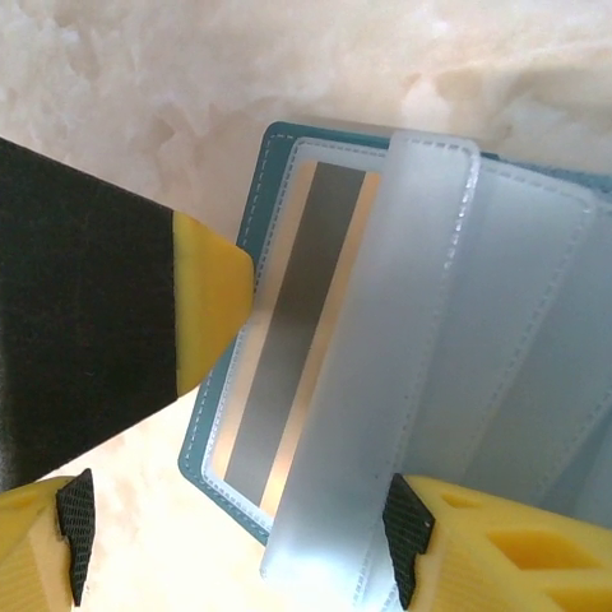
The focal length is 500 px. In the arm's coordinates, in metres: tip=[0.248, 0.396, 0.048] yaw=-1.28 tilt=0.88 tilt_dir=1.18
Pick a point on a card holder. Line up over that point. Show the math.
Card holder: pixel (372, 372)
Spot straight below the gripper: (298, 480)
Offset right in the image ≈ 0.019 m
Offset up in the image ≈ 0.024 m
Image right, in the arm's axes = (cos(yaw), sin(yaw)) = (cos(-1.28), sin(-1.28)) = (0.287, -0.958)
Image up, in the arm's axes = (-sin(yaw), cos(yaw)) = (0.958, 0.287)
Move = offset right * image right + offset up * image up = 0.019 * (0.287, -0.958) + 0.024 * (0.958, 0.287) = (0.028, -0.011) m
New position = tip + move = (0.248, 0.396) + (0.028, -0.011) = (0.276, 0.385) m
Distance to move = sqrt(0.028^2 + (-0.011)^2) = 0.030 m
Already lined up (within 0.02 m)? 0.030 >= 0.02, so no
